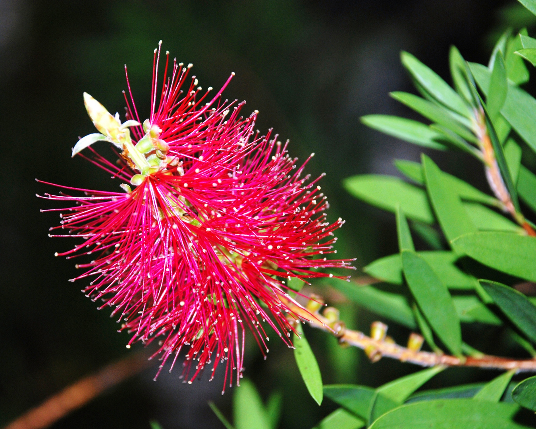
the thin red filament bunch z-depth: 19.4 cm
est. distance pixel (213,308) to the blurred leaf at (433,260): 6.7 cm
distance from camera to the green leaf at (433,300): 18.8 cm
